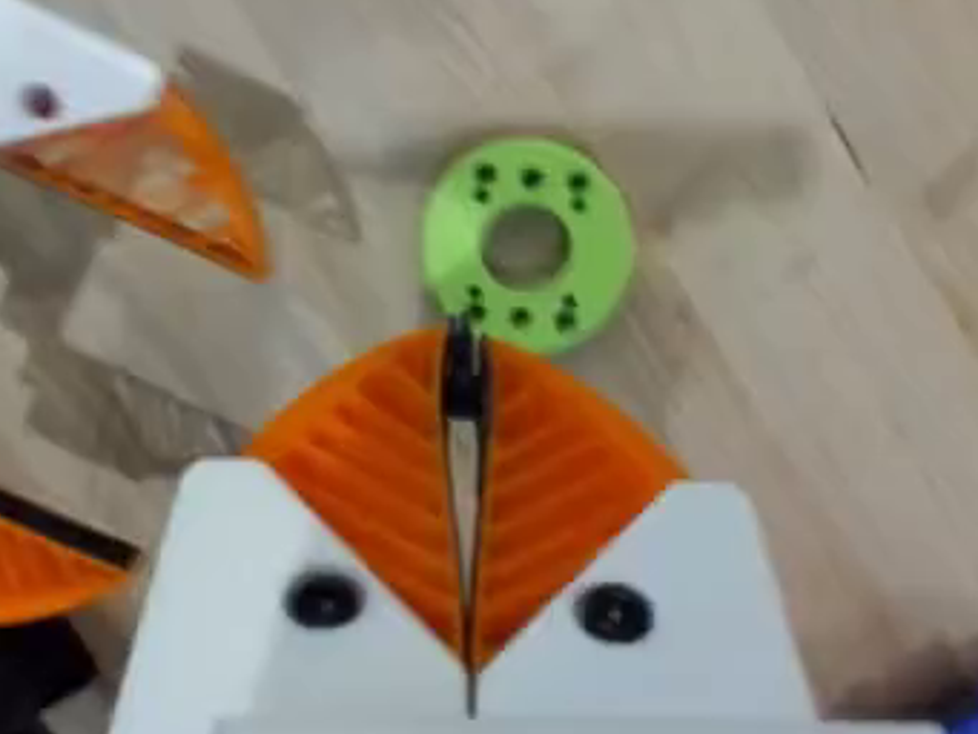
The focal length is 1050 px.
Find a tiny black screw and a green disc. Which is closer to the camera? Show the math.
Tiny black screw: pixel (612, 609), depth ≈ 13.8 cm
Green disc: pixel (514, 173), depth ≈ 42.8 cm
Compare the depths: 13.8 < 42.8
Answer: tiny black screw
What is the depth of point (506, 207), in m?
0.446
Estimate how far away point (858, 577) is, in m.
0.482
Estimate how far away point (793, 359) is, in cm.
46.2
